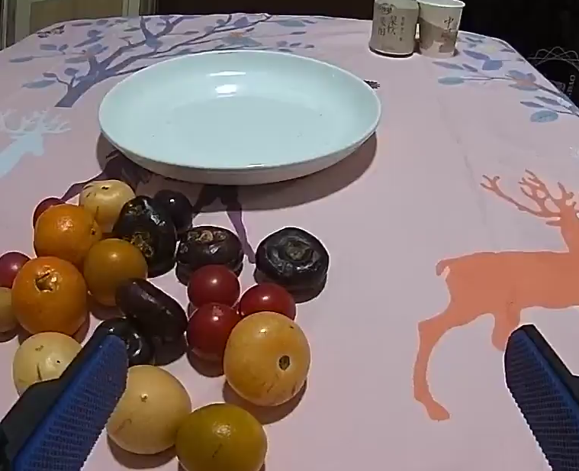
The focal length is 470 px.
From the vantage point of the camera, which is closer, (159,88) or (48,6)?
(159,88)

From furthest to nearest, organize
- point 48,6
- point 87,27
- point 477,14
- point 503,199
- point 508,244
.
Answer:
point 48,6, point 477,14, point 87,27, point 503,199, point 508,244

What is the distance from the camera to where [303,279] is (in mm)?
271

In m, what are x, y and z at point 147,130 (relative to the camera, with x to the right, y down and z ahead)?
(-0.133, -0.096, 0.416)

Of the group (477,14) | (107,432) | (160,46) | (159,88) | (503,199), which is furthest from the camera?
(477,14)

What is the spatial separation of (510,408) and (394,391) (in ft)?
0.21

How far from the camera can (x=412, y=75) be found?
0.57 meters

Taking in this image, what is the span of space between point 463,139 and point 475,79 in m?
0.18

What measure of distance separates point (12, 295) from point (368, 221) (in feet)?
0.79

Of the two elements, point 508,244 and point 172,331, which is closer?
point 172,331

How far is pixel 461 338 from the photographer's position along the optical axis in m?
0.25

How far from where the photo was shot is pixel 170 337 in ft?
0.75

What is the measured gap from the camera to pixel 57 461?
0.07 meters

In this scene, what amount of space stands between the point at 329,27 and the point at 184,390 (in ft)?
2.21

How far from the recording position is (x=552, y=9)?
1186 millimetres

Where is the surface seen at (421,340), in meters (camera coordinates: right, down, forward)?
(0.073, 0.060, 0.253)

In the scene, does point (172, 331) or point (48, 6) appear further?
point (48, 6)

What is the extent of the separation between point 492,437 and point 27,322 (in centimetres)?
24.8

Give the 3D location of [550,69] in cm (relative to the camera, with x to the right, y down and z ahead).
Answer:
(85.1, -53.5, 129.6)

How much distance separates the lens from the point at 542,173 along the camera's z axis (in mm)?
388

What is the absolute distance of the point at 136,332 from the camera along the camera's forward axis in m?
0.22

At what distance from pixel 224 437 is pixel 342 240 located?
17.5 cm

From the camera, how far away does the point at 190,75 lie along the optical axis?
48.9 centimetres
